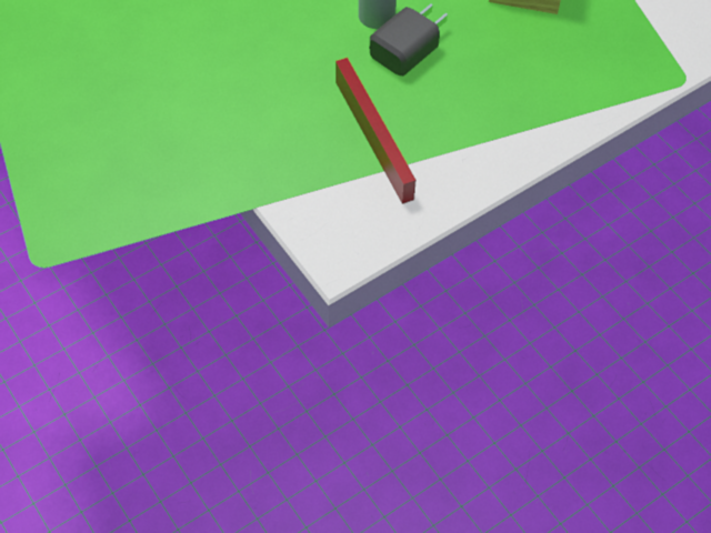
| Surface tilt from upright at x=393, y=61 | 1° |
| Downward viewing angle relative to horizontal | 58° |
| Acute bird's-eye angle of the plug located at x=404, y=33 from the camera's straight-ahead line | 41° |
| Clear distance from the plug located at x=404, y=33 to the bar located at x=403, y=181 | 2.2 centimetres |
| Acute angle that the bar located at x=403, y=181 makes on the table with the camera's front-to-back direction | 24° |
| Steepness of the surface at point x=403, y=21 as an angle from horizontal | 1° |
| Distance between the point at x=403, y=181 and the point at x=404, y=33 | 11.6 centimetres |
